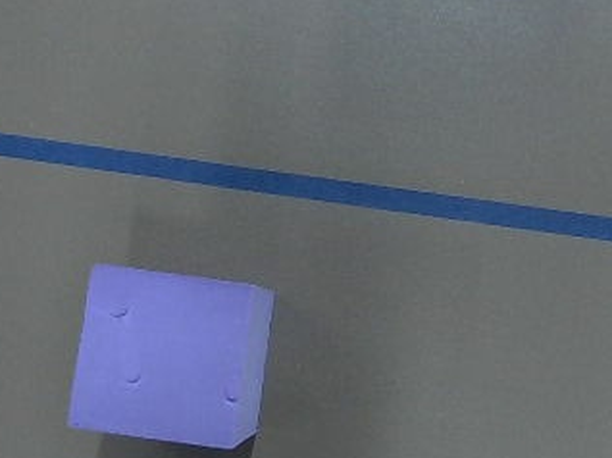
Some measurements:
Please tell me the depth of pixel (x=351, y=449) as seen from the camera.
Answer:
370 millimeters.
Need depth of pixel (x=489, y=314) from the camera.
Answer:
371 millimeters.
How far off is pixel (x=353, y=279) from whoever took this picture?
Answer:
379 millimeters.
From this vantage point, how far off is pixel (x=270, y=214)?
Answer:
385 millimeters.
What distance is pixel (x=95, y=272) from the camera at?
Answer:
328 millimeters.
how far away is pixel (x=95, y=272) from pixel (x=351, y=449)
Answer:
130 millimeters.
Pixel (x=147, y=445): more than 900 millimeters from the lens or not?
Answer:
No.
